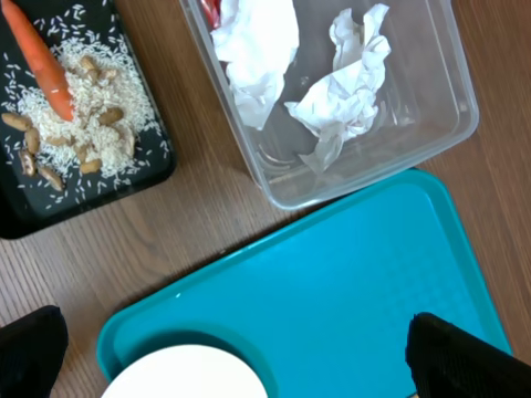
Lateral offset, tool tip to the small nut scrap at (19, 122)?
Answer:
0.211 metres to the left
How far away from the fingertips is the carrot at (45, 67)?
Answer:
0.323 metres
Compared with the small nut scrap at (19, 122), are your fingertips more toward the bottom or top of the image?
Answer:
bottom
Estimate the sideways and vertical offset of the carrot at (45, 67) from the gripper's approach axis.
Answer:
0.174 metres to the left / 0.038 metres up
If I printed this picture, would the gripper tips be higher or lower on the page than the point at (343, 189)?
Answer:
lower
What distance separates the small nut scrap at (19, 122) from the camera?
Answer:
0.342 metres
